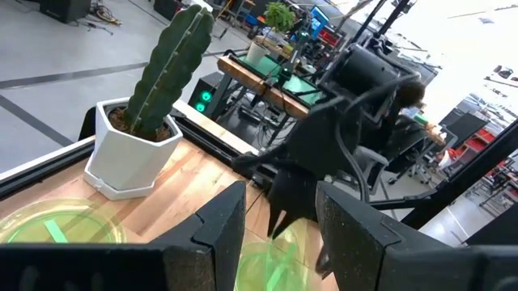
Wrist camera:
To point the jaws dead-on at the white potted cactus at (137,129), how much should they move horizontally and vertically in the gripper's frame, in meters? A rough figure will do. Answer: Left by 0.22 meters, then down by 0.06 meters
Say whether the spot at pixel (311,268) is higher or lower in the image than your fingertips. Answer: Lower
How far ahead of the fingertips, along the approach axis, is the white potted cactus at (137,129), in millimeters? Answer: 322 millimeters
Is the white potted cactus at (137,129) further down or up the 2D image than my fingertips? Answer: Up
